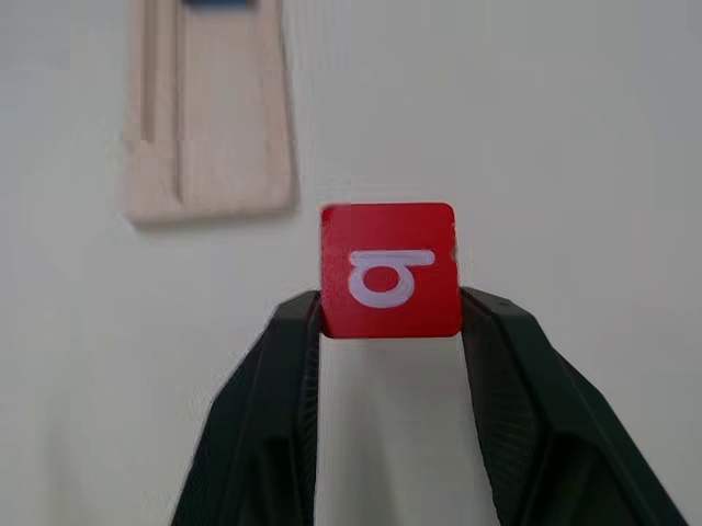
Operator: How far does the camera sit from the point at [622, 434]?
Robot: 62 mm.
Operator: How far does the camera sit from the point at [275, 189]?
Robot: 173 mm.
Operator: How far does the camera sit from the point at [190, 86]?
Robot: 185 mm.
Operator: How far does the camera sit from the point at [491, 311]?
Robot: 80 mm.
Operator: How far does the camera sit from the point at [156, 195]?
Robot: 173 mm.
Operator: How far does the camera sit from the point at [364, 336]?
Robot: 91 mm.
